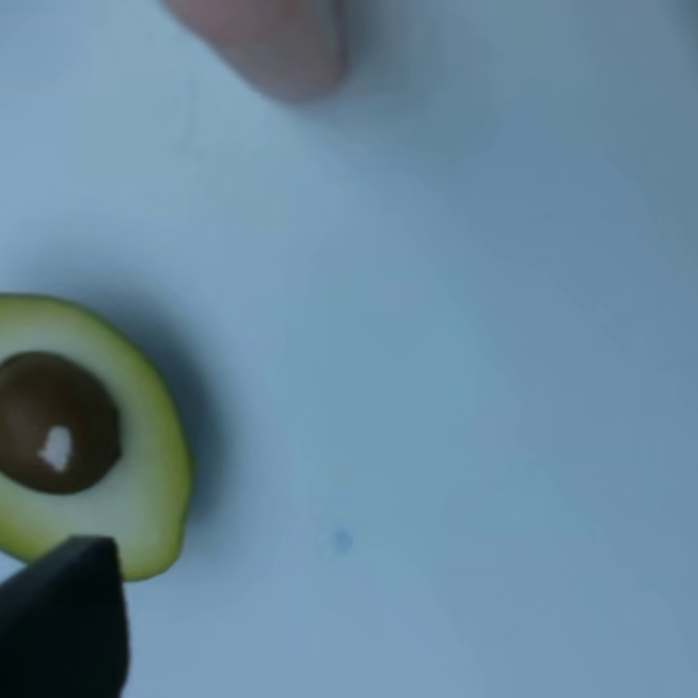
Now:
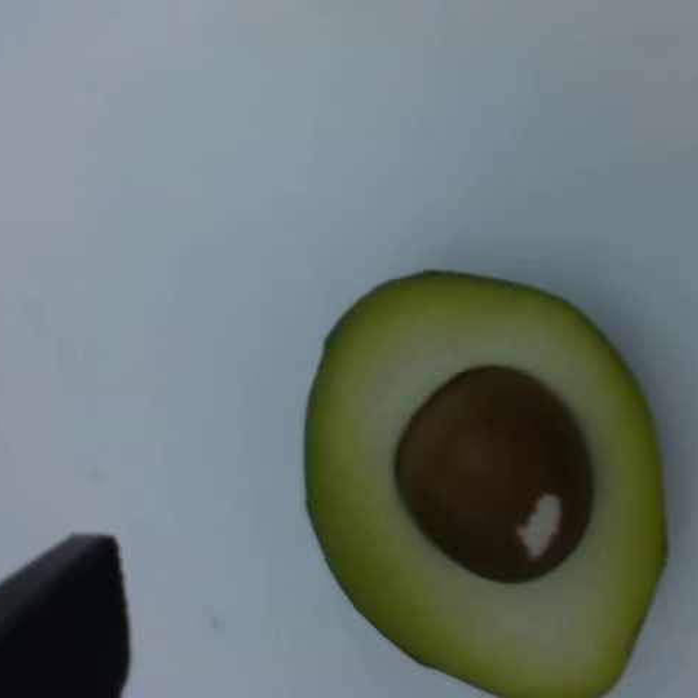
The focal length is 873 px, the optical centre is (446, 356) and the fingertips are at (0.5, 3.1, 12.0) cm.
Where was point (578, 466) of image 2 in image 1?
[104, 410]
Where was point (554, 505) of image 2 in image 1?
[65, 434]
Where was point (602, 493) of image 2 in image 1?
[132, 427]
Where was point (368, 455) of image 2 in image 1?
out of view
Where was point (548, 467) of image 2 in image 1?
[70, 413]
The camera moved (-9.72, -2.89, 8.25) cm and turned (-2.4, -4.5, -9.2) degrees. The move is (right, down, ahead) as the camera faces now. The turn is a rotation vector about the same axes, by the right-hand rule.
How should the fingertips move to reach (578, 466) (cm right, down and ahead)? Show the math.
Same point in image 1: (104, 410)
Lens distortion: small
Corrected for the turn = (104, 410) rotated by (2.4, 4.5, 9.2) degrees = (180, 324)
Disparity in x = 180 - 578 = -398 px
Pixels from centre = 180 - 446 = -266 px
Depth = (focal length × move right - pixels from centre × move ahead) / disparity = (873 × (-9.72) - (-266) × 8.25) / (-398) = (-8485.56 - (-2194.5)) / (-398) = -6291.06 / (-398) = 15.8 cm
Right of the camera = (x - centre x) × depth / focal length = (578 - 446) × 15.8 / 873 = 2.4 cm
Down from the camera = (y - centre y) × depth / focal length = (466 - 356) × 15.8 / 873 = 2.0 cm
Offset = (right, down, depth) - fingertips = (2.4, 2.0, 15.8) - (0.5, 3.1, 12.0) = (1.9, -1.1, 3.8) cm
If I closed now, would that point be between the fingertips? no
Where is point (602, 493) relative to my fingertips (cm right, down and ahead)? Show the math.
Same point in image 1: (132, 427)
Lens distortion: small
Corrected for the turn = (132, 427) rotated by (2.4, 4.5, 9.2) degrees = (203, 345)
Disparity in x = 203 - 602 = -399 px
Pixels from centre = 203 - 446 = -243 px
Depth = (focal length × move right - pixels from centre × move ahead) / disparity = (873 × (-9.72) - (-243) × 8.25) / (-399) = (-8485.56 - (-2004.75)) / (-399) = -6480.81 / (-399) = 16.2 cm
Right of the camera = (x - centre x) × depth / focal length = (602 - 446) × 16.2 / 873 = 2.9 cm
Down from the camera = (y - centre y) × depth / focal length = (493 - 356) × 16.2 / 873 = 2.5 cm
Offset = (right, down, depth) - fingertips = (2.9, 2.5, 16.2) - (0.5, 3.1, 12.0) = (2.4, -0.6, 4.2) cm
If I closed now, would that point be between the fingertips? no
